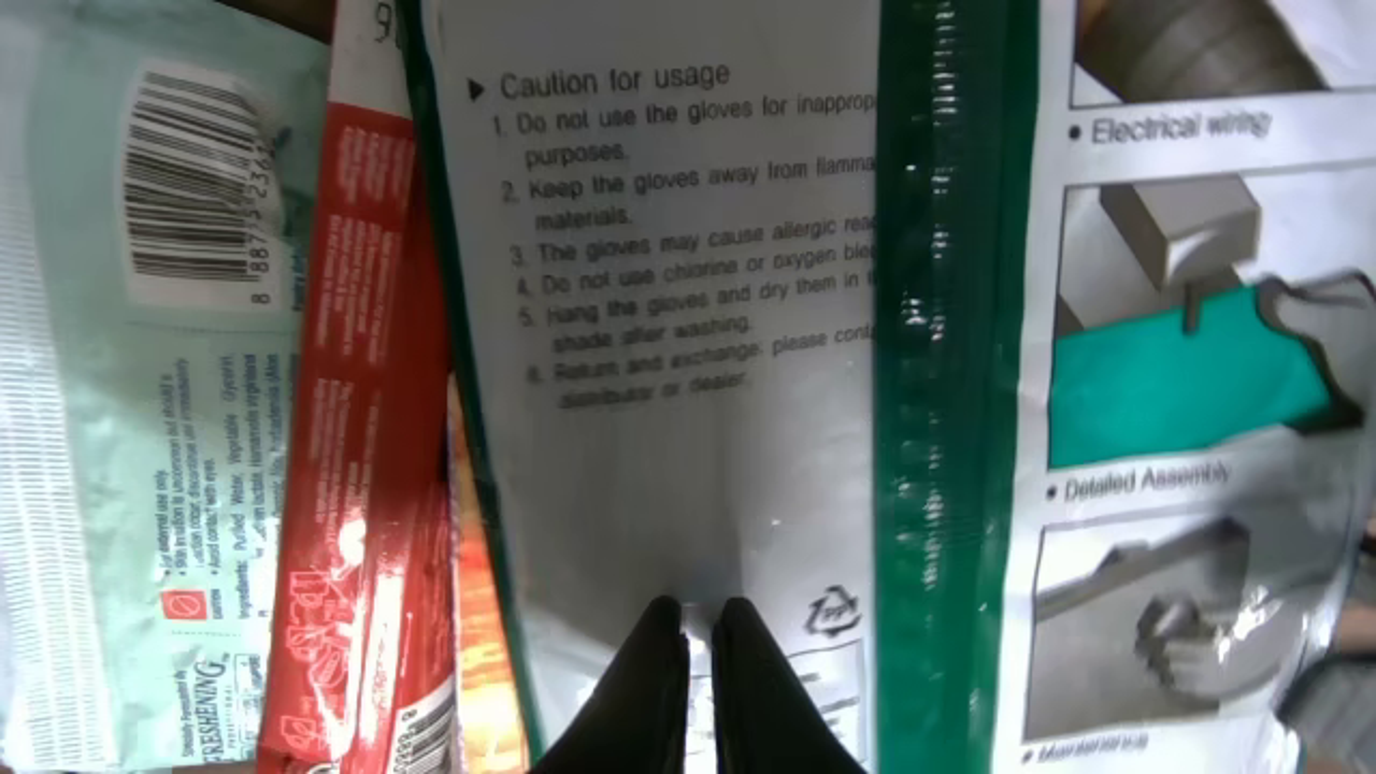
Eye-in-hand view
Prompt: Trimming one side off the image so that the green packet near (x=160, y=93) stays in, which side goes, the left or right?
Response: right

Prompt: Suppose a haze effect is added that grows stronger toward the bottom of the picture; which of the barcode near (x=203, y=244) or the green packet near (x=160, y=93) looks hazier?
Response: the barcode

